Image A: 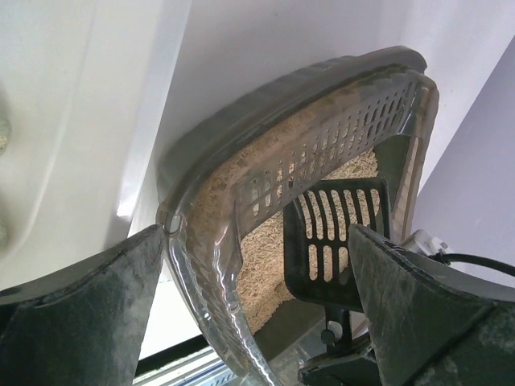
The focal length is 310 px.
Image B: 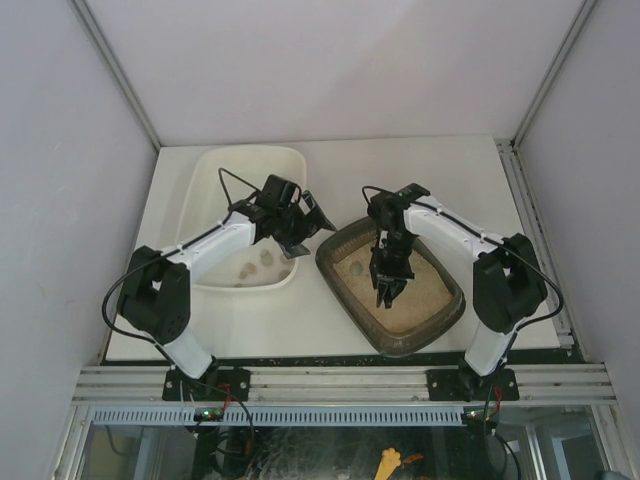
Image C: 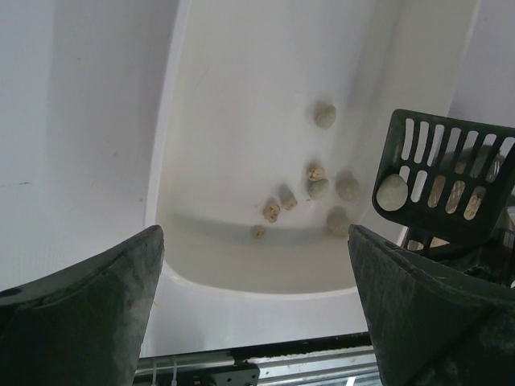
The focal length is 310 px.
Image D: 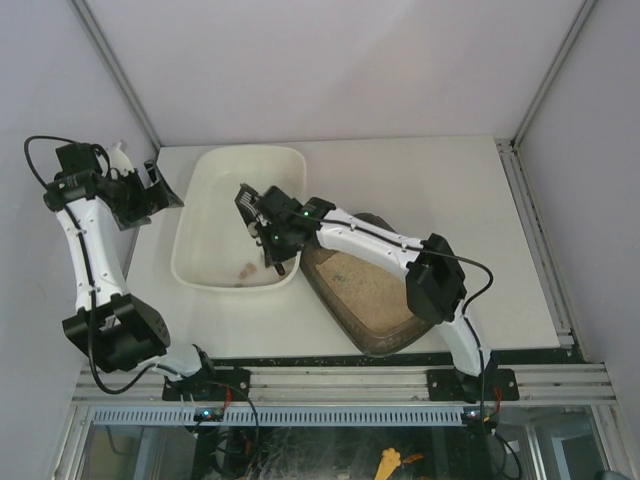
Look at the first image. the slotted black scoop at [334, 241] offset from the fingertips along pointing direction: 0.057 meters
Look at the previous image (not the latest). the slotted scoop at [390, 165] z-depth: 0.287 meters
